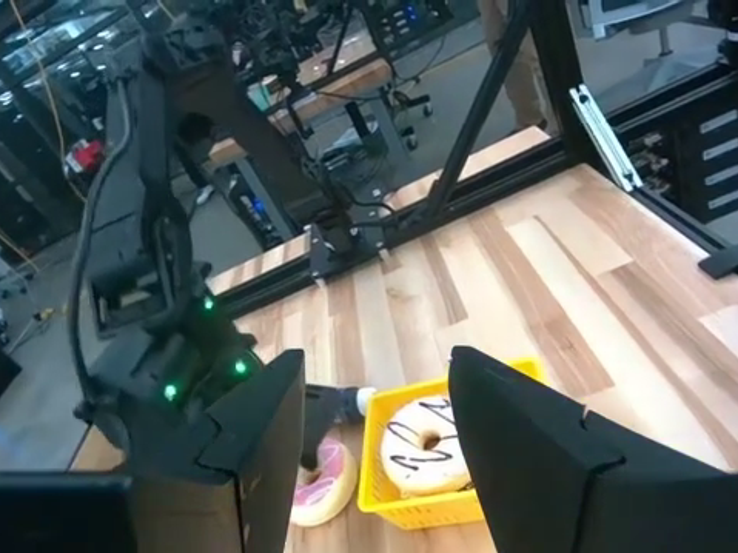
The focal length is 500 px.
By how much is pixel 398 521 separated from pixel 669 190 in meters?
0.65

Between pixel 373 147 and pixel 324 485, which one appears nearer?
pixel 324 485

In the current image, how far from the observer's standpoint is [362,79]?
6.179 ft

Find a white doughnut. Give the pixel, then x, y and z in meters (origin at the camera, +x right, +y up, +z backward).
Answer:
(427,439), at (0.045, -0.129, -0.394)

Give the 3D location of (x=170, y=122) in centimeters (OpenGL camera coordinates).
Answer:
(-17.4, 13.5, -42.5)

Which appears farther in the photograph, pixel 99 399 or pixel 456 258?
pixel 456 258

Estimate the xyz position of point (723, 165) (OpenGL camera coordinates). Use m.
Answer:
(0.500, 0.157, -0.734)

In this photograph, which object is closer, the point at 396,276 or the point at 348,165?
the point at 396,276

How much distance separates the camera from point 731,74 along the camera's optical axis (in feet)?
2.30

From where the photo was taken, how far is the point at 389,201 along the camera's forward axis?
894mm

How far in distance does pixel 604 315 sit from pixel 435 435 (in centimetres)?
22.3

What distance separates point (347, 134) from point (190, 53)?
293.9 centimetres

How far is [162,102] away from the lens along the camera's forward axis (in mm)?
422

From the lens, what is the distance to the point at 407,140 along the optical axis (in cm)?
326.0

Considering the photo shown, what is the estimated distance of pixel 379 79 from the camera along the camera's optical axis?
1890 millimetres

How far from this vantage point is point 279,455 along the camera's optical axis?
7.6cm

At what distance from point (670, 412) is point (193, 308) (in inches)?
14.62

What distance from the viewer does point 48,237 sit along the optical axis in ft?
14.90
